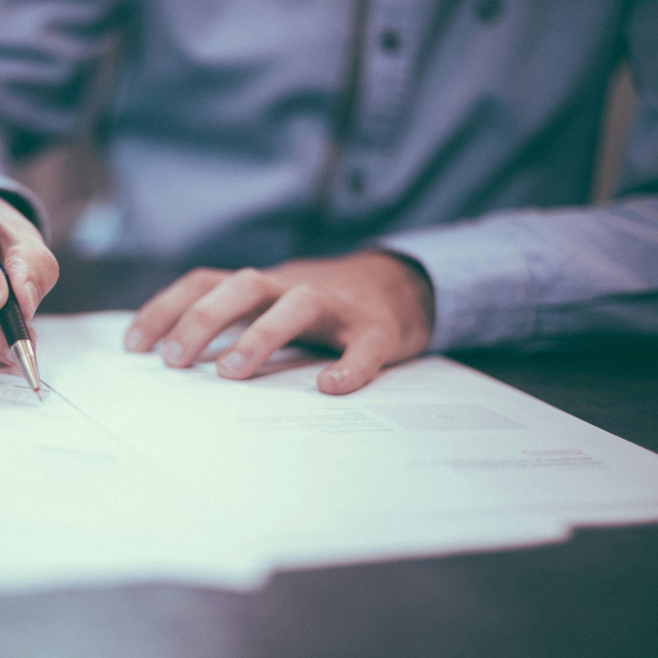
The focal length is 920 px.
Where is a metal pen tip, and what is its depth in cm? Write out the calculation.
Location: (27, 363)
Edge pixels: (19, 340), (42, 401)
Span in pixels = √((42 − 19)² + (401 − 340)²) = 65 px
Physical span ≈ 2.7 cm
Depth = focal length × physical span / span in pixels = 920 × 2.7 / 65 = 38.2 cm
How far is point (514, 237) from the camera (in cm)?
52.5
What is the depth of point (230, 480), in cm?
32.3
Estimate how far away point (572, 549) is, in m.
0.298
